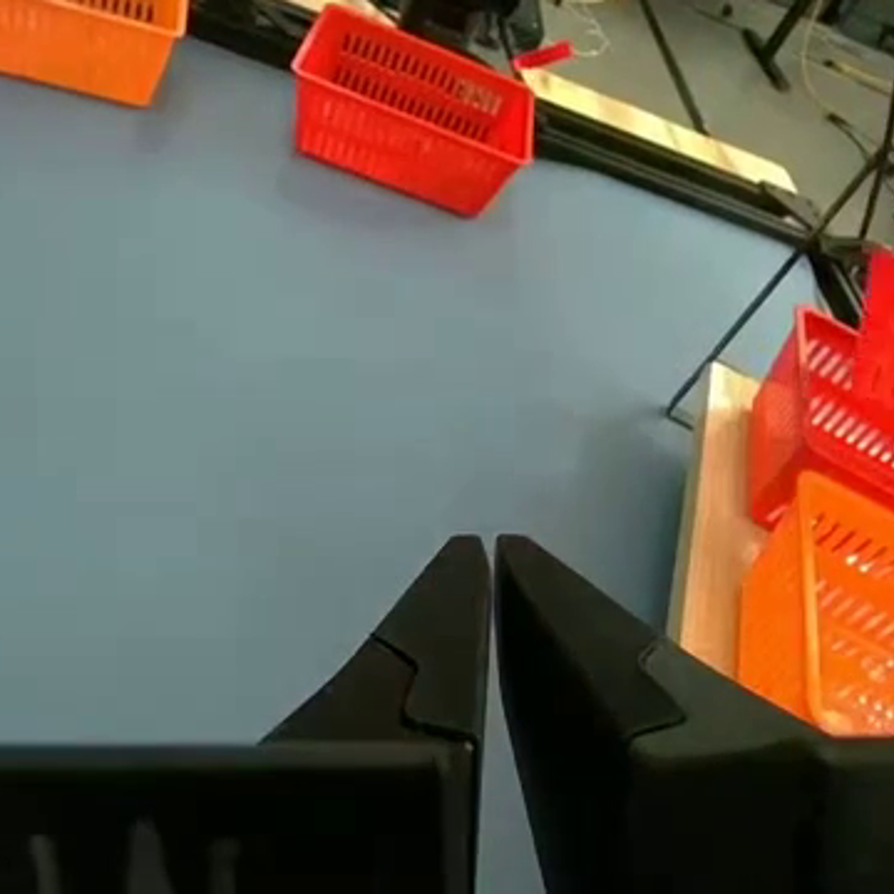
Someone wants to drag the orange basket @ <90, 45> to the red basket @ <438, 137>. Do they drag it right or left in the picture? Right.
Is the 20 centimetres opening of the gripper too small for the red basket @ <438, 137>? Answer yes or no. No.
